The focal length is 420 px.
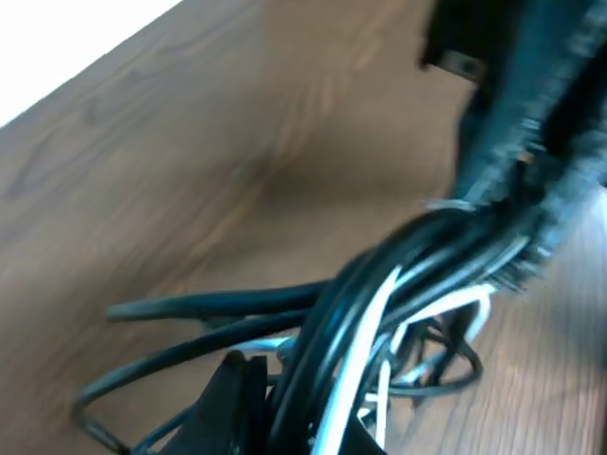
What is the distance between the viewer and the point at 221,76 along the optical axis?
59.8 cm

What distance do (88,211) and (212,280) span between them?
6.67 inches

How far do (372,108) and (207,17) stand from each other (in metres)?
0.335

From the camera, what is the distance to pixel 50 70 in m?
0.542

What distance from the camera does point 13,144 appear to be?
496 mm

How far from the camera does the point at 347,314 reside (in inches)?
2.89

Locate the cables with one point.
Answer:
(399, 285)

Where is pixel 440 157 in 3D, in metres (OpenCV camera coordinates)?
(0.169, -0.087, 0.534)

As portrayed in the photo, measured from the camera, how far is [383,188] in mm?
498

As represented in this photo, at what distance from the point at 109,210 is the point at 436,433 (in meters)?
0.389

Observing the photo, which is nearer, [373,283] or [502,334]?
[373,283]

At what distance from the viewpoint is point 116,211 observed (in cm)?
45.1

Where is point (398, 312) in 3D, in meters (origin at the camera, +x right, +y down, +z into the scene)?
(0.018, 0.016, 0.081)

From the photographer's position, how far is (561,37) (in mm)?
97

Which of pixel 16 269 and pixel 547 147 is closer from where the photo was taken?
pixel 547 147

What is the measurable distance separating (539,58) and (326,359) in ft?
0.268

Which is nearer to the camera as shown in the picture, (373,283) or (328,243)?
(373,283)

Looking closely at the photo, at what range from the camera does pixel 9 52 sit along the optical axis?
1.580ft
